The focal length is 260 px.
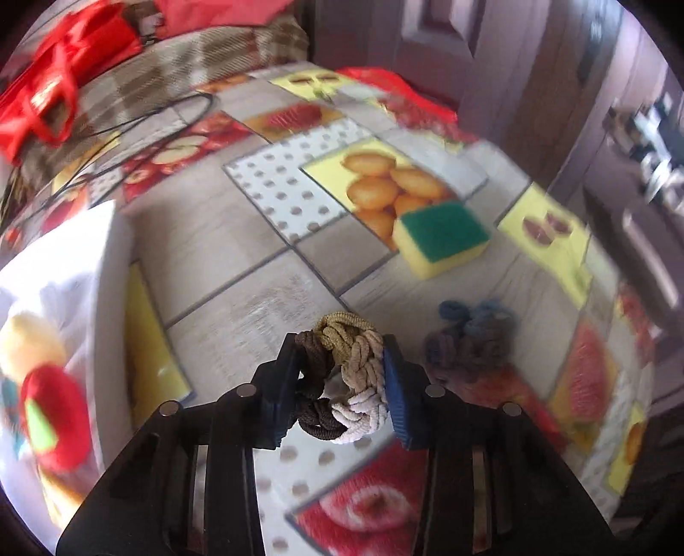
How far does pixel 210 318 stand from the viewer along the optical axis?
0.15m

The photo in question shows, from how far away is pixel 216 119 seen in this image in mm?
279

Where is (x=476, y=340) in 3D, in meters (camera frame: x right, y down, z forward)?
(0.079, 0.035, 0.133)

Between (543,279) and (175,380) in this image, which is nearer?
(175,380)

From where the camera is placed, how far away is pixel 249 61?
40.8 cm

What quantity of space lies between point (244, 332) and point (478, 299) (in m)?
0.16

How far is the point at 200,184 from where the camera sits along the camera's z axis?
21.0 cm

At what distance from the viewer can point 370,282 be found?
0.17 m

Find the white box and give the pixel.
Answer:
(109, 257)

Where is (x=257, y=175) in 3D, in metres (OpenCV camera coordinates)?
(-0.073, -0.095, 0.218)

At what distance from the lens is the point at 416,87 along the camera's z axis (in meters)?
0.54

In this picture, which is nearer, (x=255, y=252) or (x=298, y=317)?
(x=298, y=317)

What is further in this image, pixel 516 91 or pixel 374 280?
pixel 516 91

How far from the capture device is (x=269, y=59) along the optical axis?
427mm

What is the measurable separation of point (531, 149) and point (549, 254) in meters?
0.26

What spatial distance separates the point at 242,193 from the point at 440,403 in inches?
8.24

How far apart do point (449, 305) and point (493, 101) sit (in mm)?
532

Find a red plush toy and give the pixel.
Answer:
(56, 424)

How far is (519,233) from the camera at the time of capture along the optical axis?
0.20 m
